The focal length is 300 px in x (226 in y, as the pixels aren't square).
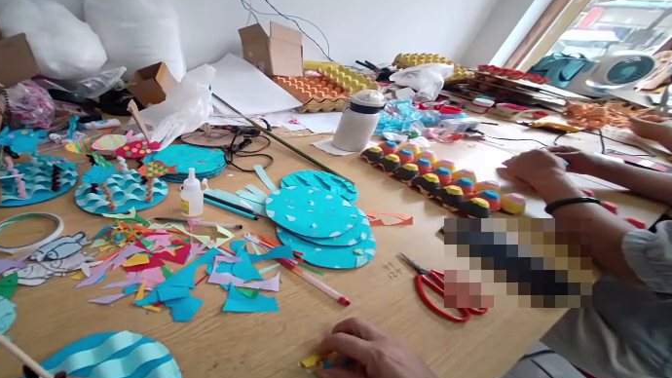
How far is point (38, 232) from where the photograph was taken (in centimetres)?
33.7

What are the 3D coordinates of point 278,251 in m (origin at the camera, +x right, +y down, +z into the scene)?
(-0.081, 0.114, 0.424)

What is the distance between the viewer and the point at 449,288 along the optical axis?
1.545 feet

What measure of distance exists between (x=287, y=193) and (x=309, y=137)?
32.7cm

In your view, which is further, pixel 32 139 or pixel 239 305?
pixel 32 139

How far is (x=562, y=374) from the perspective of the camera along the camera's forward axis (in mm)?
1285

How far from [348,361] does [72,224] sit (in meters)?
0.417

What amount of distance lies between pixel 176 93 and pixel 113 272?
505mm

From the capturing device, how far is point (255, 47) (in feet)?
3.220

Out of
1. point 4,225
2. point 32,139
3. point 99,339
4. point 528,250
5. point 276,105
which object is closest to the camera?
point 99,339

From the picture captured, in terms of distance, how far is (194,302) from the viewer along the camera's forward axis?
33.2 centimetres

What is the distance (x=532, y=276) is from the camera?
53.7 cm

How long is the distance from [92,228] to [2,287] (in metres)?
0.130

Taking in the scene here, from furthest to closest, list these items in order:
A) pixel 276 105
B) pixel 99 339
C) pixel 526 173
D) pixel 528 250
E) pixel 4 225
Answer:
pixel 276 105
pixel 526 173
pixel 528 250
pixel 4 225
pixel 99 339

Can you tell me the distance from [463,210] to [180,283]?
493 mm

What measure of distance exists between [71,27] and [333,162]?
0.787 m

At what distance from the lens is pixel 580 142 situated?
3.922ft

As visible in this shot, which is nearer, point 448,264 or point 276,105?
point 448,264

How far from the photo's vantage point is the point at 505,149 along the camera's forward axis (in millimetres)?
1019

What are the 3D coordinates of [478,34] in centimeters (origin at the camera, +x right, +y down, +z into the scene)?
(86.5, -131.9, 222.3)

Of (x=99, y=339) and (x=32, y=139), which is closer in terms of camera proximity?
(x=99, y=339)

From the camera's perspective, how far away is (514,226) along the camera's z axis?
65.5cm

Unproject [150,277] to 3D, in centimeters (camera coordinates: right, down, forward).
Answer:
(-22.6, 14.8, 33.8)
